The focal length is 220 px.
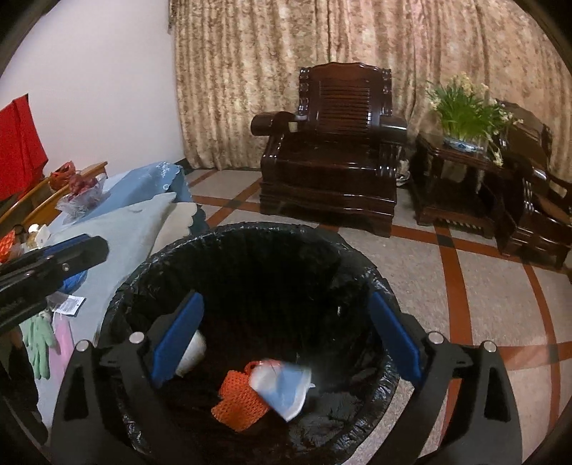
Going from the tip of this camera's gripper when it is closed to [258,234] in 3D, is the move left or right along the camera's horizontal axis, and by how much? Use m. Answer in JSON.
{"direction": "left", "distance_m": 0.043}

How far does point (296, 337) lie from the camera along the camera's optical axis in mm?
362

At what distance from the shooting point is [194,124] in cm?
208.6

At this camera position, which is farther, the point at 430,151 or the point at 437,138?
the point at 437,138

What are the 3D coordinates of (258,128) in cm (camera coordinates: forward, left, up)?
(110.4, 15.6, 58.1)

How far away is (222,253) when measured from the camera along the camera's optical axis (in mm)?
328

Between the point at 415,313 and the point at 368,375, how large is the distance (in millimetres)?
682

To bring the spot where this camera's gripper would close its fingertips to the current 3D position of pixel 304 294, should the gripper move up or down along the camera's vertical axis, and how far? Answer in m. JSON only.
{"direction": "down", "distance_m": 0.053}

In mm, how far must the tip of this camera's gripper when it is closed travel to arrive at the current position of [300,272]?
182

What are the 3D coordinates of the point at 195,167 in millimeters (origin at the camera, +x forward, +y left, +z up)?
(2404, 1102, 803)

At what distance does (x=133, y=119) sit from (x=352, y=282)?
7.855 ft

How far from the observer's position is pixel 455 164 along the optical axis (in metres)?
1.320

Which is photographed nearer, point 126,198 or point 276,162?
point 126,198

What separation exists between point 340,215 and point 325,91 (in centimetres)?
95.0

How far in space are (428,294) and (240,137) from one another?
2.058 meters

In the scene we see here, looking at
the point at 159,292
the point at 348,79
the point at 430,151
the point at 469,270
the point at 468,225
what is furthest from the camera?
the point at 348,79

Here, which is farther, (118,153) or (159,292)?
(118,153)

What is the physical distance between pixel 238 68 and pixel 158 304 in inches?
84.88

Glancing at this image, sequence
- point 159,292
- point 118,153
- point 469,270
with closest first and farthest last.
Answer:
point 159,292 → point 469,270 → point 118,153

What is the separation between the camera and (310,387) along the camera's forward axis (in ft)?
0.934

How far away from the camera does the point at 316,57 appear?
1296 millimetres

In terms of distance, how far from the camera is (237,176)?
2019mm

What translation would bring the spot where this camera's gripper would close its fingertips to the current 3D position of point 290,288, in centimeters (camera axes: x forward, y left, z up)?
(20.5, -0.4, -4.7)

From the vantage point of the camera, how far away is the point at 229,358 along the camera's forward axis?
0.356 m

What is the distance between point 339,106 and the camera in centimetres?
136.3

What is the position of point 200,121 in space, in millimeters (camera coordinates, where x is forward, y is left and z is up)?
(2048, 952, 1237)

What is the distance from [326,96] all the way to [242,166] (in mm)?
1165
